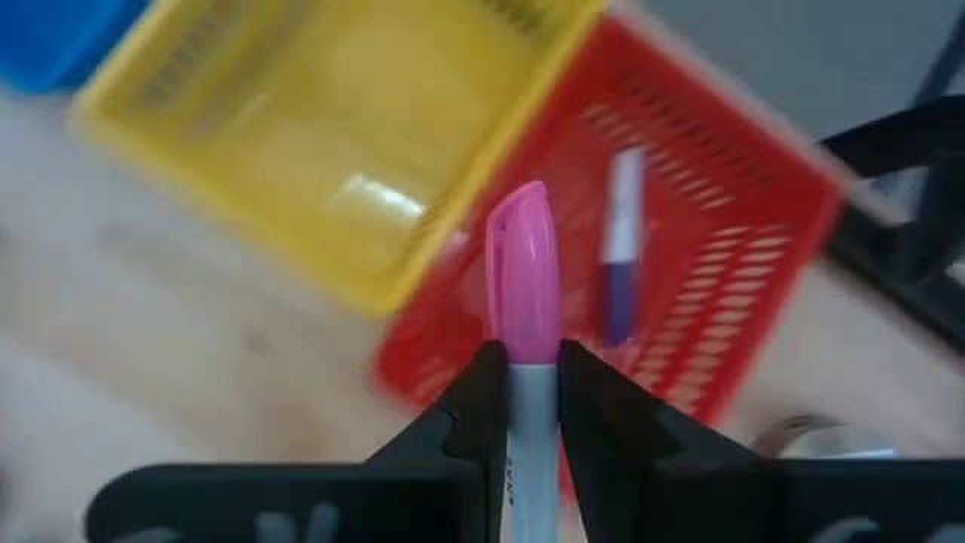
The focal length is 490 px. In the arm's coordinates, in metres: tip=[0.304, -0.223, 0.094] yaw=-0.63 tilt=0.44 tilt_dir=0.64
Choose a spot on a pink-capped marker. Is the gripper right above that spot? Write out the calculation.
Pink-capped marker: pixel (523, 279)
Where the gripper would land: (532, 356)
Error right in the image ~ -0.004 m
Error up in the image ~ 0.017 m
Image right, in the arm's axes = (cos(yaw), sin(yaw)) = (cos(-0.63), sin(-0.63)) = (0.808, -0.589)
Image up, in the arm's axes = (-sin(yaw), cos(yaw)) = (0.589, 0.808)
Move = error right * image right + error up * image up = -0.004 * (0.808, -0.589) + 0.017 * (0.589, 0.808) = (0.007, 0.016) m
Goal = tip + move = (0.304, -0.223) + (0.007, 0.016) = (0.311, -0.207) m
Distance to move = sqrt(0.007**2 + 0.016**2) = 0.017 m
Lined up (within 0.02 m)? 0.017 < 0.02, so yes
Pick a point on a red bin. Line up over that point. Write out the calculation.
Red bin: pixel (709, 257)
Where the gripper would land: (532, 356)
Error right in the image ~ 0.107 m
Error up in the image ~ 0.033 m
Image right, in the arm's axes = (cos(yaw), sin(yaw)) = (cos(-0.63), sin(-0.63)) = (0.808, -0.589)
Image up, in the arm's axes = (-sin(yaw), cos(yaw)) = (0.589, 0.808)
Move = error right * image right + error up * image up = 0.107 * (0.808, -0.589) + 0.033 * (0.589, 0.808) = (0.106, -0.036) m
Goal = tip + move = (0.304, -0.223) + (0.106, -0.036) = (0.410, -0.259) m
Distance to move = sqrt(0.106**2 + (-0.036)**2) = 0.112 m
Lined up before moving (within 0.02 m)? 0.112 >= 0.02, so no
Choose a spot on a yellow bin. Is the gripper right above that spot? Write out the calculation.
Yellow bin: pixel (340, 138)
Where the gripper would land: (532, 356)
Error right in the image ~ -0.059 m
Error up in the image ~ 0.081 m
Image right, in the arm's axes = (cos(yaw), sin(yaw)) = (cos(-0.63), sin(-0.63)) = (0.808, -0.589)
Image up, in the arm's axes = (-sin(yaw), cos(yaw)) = (0.589, 0.808)
Move = error right * image right + error up * image up = -0.059 * (0.808, -0.589) + 0.081 * (0.589, 0.808) = (0.000, 0.100) m
Goal = tip + move = (0.304, -0.223) + (0.000, 0.100) = (0.304, -0.123) m
Distance to move = sqrt(0.000**2 + 0.100**2) = 0.100 m
Lined up (within 0.02 m)? 0.100 >= 0.02, so no
